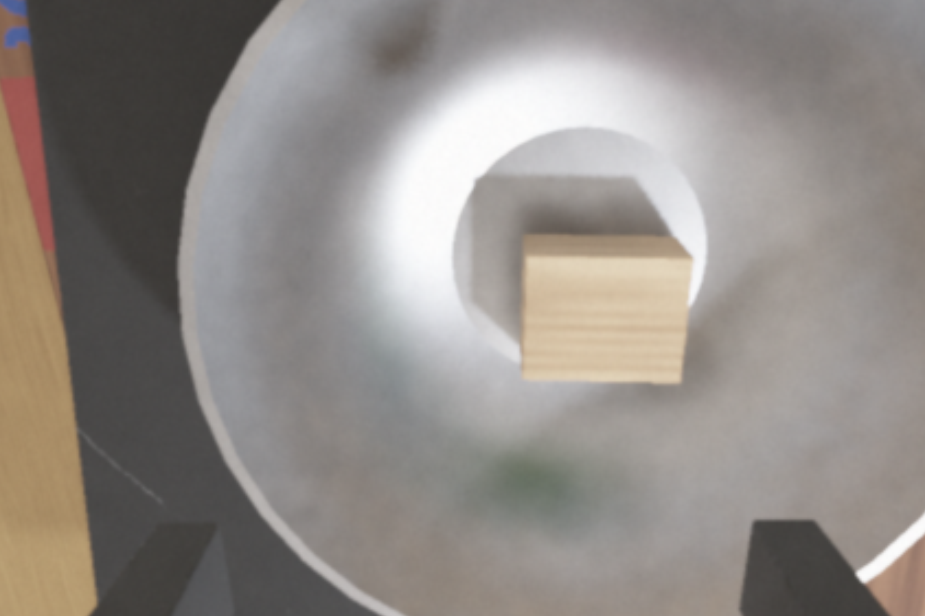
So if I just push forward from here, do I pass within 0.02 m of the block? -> No.
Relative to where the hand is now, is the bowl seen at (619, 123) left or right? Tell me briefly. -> Right, no doubt.
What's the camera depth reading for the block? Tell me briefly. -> 0.205 m from the camera.
